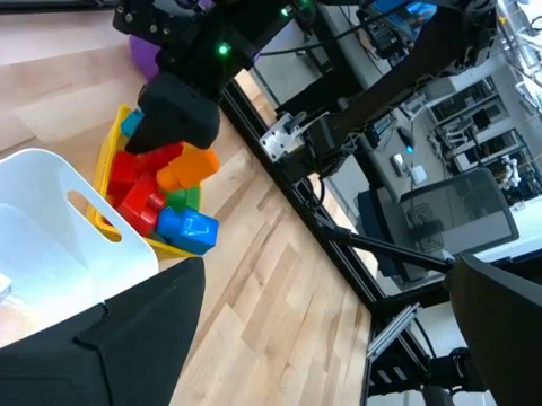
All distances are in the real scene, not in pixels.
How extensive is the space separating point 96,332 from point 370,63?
124.6 cm

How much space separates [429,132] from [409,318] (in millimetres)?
4321

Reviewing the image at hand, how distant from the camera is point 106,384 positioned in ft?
0.21

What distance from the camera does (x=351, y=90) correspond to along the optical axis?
1031 mm

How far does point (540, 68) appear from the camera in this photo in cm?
389.5

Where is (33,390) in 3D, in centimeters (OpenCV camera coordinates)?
(-3.1, 2.4, 4.8)

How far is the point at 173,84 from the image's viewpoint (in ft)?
0.94

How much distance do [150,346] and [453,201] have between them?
7.537 feet

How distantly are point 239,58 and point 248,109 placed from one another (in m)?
0.38

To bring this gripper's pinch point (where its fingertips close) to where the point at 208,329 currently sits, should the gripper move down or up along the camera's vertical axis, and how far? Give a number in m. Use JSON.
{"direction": "down", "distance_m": 0.130}

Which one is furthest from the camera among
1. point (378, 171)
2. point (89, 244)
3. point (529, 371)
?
point (378, 171)

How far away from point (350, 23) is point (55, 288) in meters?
1.15

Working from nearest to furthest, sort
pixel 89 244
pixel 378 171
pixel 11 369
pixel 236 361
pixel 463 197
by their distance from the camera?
pixel 11 369 → pixel 89 244 → pixel 236 361 → pixel 378 171 → pixel 463 197

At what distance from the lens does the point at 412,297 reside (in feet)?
2.38

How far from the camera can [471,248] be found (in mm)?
1932

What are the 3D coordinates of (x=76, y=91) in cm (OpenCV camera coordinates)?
(-22.4, -12.8, 43.4)

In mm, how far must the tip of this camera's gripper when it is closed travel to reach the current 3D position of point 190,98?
224

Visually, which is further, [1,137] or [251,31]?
[1,137]

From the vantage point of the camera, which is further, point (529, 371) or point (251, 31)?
point (251, 31)

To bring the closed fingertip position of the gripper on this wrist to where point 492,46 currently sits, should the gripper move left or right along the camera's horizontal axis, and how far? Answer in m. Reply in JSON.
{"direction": "right", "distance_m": 0.265}

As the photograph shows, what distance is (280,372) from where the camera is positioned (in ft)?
1.63

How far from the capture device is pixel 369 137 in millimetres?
1072

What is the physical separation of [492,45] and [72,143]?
0.51 metres

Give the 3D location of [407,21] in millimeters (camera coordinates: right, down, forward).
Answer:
(423, -563, 1108)

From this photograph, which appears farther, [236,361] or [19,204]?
[236,361]

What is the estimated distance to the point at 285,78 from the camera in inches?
119.86

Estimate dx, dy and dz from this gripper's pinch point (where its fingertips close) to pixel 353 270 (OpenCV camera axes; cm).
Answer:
(15.9, 12.2, 65.2)
